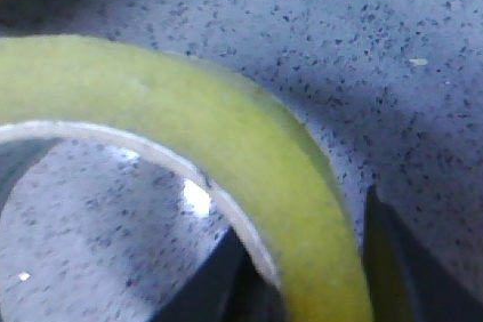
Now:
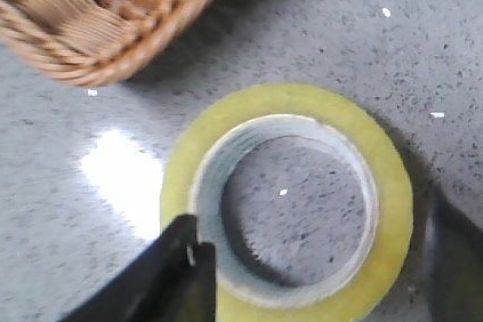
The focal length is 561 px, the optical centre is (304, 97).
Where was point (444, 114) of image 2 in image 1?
[427, 61]
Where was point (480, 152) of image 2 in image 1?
[473, 111]
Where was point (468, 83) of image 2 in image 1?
[459, 18]
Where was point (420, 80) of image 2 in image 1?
[396, 15]
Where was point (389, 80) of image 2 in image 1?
[355, 16]
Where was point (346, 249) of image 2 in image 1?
hidden
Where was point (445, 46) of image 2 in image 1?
out of view
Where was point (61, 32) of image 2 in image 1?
out of view
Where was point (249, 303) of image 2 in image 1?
out of view
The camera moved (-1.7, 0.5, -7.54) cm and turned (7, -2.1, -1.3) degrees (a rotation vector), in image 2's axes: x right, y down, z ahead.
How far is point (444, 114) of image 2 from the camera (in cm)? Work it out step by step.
In image 1: (427, 61)
Lens distortion: small
With the camera's turn undone = (427, 61) rotated by (-7, 2.1, 1.3) degrees = (449, 133)
Shift in y = 133 - 114 = 19 px
Pixels from centre = 133 - 97 = 36 px
Depth = (focal length * move down - pixels from centre * move ahead) / shift = (561 * 0.5 - 36 * (-7.54)) / 19 = (280.5 - (-271.44)) / 19 = 551.94 / 19 = 29.0 cm
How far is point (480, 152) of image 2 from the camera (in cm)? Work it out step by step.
In image 1: (473, 111)
Lens distortion: small
With the camera's turn undone = (473, 111) rotated by (-7, 2.1, 1.3) degrees = (497, 185)
Shift in y = 185 - 152 = 33 px
Pixels from centre = 185 - 97 = 88 px
Depth = (focal length * move down - pixels from centre * move ahead) / shift = (561 * 0.5 - 88 * (-7.54)) / 33 = (280.5 - (-663.52)) / 33 = 944.02 / 33 = 28.6 cm
